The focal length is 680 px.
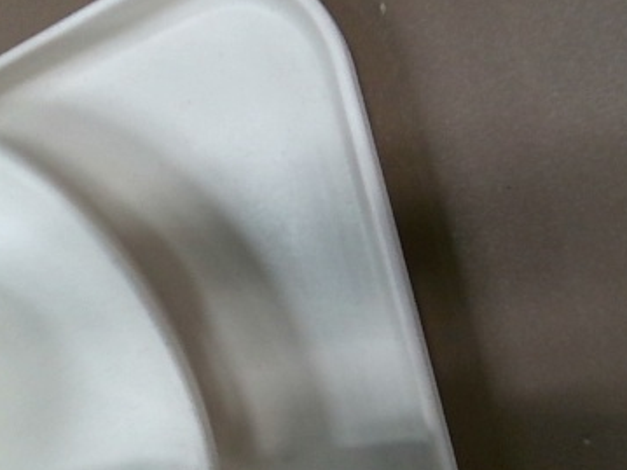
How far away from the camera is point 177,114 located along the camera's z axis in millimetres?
161

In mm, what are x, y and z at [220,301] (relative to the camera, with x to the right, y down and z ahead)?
(-23, 16, 164)

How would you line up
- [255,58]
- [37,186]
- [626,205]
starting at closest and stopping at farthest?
[626,205], [255,58], [37,186]

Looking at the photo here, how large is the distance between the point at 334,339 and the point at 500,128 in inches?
2.24

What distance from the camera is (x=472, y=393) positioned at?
144 mm

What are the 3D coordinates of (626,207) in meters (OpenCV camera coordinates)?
(0.057, -0.005, 0.128)

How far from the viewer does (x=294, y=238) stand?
15.3 centimetres

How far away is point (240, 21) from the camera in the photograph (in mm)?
151

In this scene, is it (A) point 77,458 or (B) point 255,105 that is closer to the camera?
(B) point 255,105

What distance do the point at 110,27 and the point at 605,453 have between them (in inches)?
5.75

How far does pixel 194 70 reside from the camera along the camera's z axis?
15.8cm

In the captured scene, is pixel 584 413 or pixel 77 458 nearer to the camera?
pixel 584 413

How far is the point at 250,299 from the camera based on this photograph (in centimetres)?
16.0

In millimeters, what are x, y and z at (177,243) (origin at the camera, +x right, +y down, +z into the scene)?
(-34, 2, 167)

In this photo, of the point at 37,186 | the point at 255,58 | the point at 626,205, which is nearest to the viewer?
the point at 626,205

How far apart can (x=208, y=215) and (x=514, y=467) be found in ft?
0.289

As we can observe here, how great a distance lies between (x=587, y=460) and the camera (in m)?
0.136

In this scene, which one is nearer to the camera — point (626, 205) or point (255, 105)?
point (626, 205)

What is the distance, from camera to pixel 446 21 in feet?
0.452

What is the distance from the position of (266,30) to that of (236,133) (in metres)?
0.023

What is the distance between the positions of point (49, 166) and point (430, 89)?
10.4 centimetres

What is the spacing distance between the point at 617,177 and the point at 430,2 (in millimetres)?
49

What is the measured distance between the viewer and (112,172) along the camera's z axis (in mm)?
172
